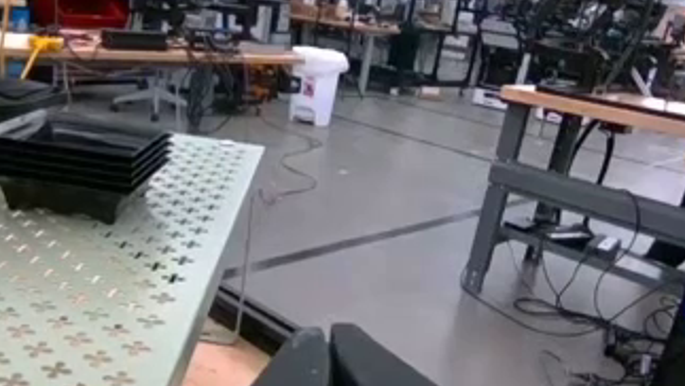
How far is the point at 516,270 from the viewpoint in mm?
3215

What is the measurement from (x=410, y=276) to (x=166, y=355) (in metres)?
2.750

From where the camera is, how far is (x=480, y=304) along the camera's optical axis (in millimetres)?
2768

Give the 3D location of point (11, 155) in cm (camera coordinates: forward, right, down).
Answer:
(25.5, -12.9, -1.5)

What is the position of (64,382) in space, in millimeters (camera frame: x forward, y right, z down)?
(152, -65, 45)

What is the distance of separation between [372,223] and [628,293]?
1.116 meters

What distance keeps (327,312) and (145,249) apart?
2.236 metres

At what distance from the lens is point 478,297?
283.1 cm

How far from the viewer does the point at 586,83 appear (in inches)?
87.48

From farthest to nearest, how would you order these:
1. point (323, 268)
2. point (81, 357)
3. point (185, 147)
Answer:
point (323, 268) > point (185, 147) > point (81, 357)

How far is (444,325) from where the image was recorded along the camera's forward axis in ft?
8.333

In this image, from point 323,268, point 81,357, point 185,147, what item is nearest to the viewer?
point 81,357

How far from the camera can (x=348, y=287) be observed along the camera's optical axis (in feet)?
8.719

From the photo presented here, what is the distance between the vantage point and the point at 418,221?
344.2 centimetres

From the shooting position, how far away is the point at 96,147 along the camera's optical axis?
26.2cm

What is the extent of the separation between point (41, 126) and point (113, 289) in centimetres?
10.7

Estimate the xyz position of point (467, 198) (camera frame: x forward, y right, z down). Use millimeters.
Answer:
(3948, 678, 35)

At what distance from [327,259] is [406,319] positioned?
509mm

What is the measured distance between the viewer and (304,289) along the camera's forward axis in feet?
8.403

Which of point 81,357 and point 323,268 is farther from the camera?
point 323,268

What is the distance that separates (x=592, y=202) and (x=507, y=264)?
87.4 centimetres
